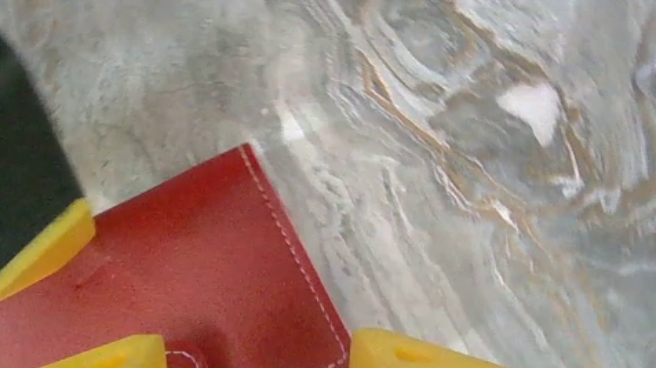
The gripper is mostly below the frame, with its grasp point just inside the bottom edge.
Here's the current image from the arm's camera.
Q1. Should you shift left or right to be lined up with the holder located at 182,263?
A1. Left, that's it.

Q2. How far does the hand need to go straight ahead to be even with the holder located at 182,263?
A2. Close to 5.9 centimeters.

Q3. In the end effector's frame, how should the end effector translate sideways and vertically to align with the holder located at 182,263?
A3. Shift 2.1 centimeters left and 2.4 centimeters down.

